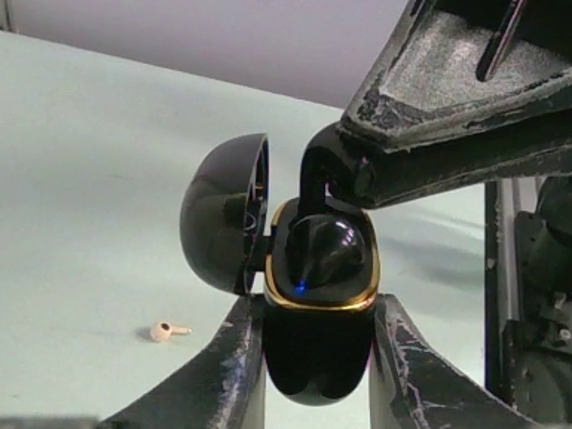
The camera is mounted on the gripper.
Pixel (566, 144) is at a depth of 0.166 meters.
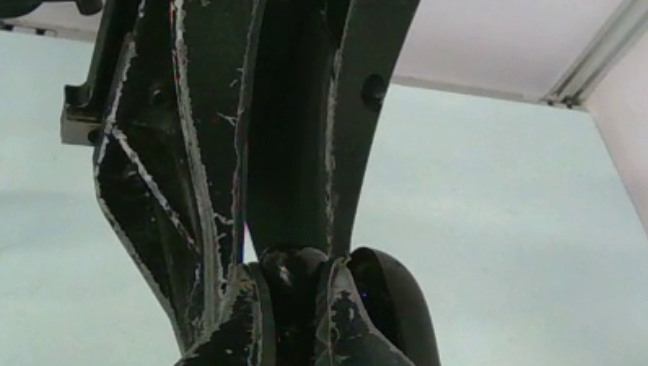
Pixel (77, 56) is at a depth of 0.664 meters.
